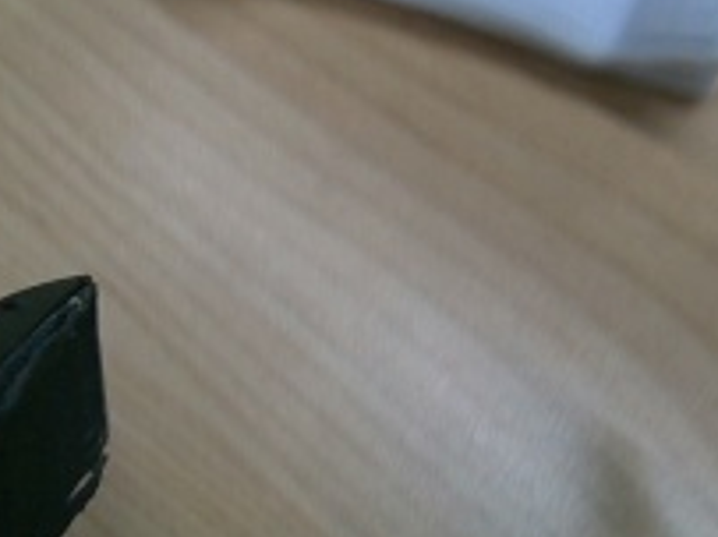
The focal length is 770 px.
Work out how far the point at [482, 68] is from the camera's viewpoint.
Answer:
16.6 centimetres
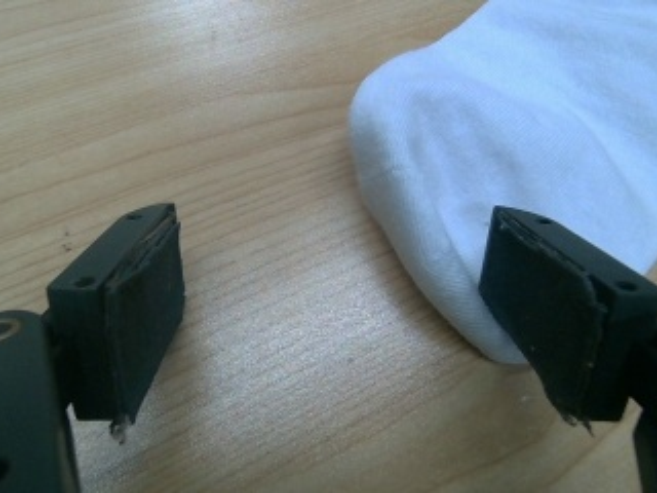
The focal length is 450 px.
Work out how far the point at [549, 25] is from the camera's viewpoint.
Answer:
14.5 centimetres
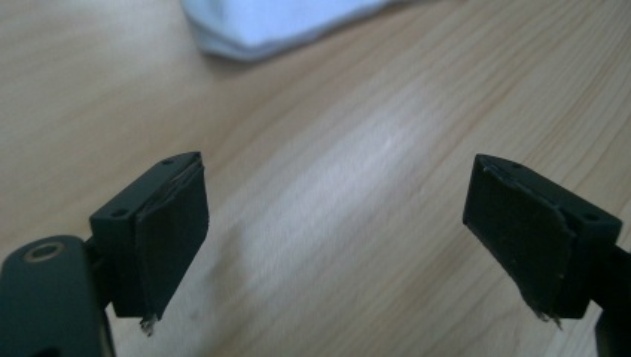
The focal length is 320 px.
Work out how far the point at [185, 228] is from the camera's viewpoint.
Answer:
8.5 centimetres
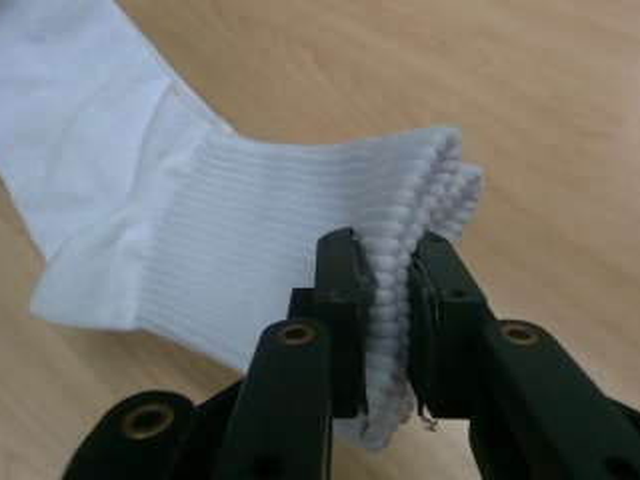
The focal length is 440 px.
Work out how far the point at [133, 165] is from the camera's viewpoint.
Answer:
17.7 centimetres
